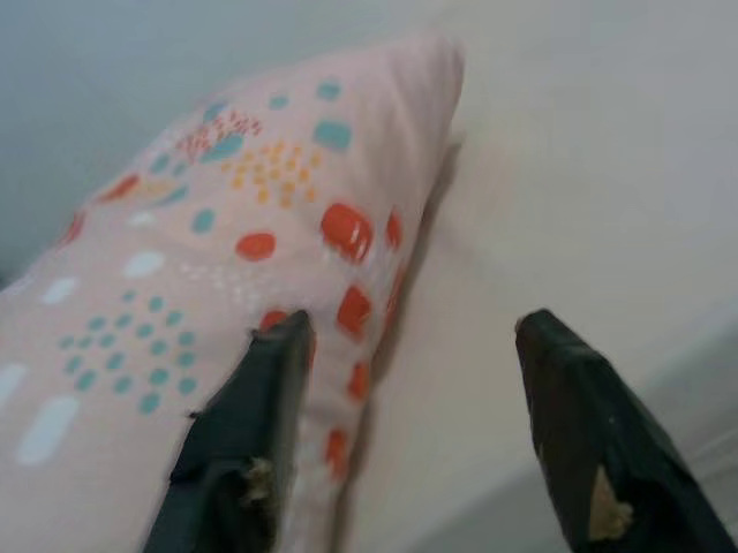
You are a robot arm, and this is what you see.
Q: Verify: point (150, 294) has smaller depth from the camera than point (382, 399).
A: yes
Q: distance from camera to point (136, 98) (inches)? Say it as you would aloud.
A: thirty-three inches
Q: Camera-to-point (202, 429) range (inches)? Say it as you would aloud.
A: three inches
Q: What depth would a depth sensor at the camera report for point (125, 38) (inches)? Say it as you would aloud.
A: thirty-two inches
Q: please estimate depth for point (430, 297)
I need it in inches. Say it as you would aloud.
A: twelve inches
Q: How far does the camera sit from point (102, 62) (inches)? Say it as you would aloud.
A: thirty-two inches
